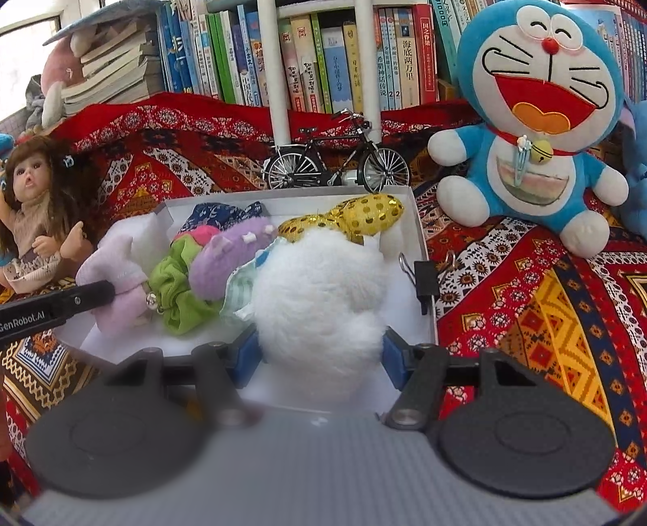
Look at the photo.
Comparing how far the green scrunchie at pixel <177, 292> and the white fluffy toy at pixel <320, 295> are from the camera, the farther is the green scrunchie.
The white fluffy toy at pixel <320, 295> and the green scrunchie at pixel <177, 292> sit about 0.14 m from each other.
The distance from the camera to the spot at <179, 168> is 0.37 m.
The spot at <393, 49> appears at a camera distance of 0.29 m.
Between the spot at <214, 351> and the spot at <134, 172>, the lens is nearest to the spot at <214, 351>.
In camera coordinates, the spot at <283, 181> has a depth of 0.34 m.
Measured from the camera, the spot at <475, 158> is 0.26 m away.
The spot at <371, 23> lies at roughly 0.25 m from the camera.
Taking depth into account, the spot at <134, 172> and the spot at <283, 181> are 0.23 m apart.
